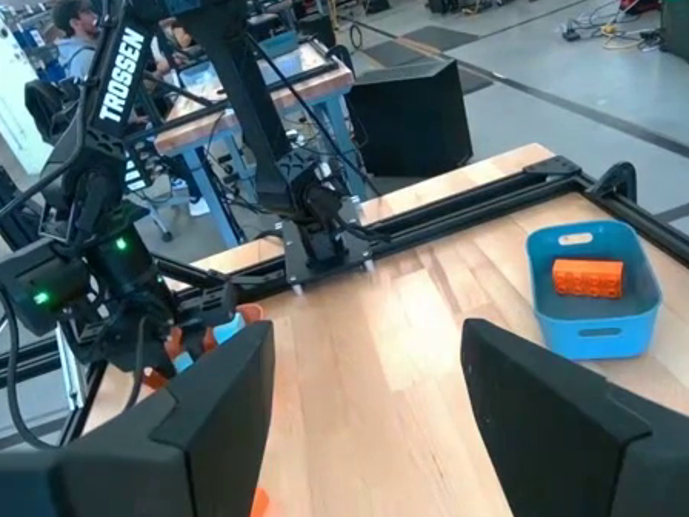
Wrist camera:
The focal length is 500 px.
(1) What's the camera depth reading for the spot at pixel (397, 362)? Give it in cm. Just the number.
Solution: 53.3
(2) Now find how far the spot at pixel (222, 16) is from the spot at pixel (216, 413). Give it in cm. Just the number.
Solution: 53.6
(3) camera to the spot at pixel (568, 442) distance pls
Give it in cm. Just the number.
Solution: 7.0
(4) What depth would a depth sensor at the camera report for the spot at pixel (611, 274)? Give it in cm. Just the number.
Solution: 50.4
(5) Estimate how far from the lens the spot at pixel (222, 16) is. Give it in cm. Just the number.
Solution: 51.3
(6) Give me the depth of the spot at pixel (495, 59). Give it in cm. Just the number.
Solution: 418.1
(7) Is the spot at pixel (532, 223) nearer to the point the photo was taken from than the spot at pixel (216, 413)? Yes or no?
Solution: no
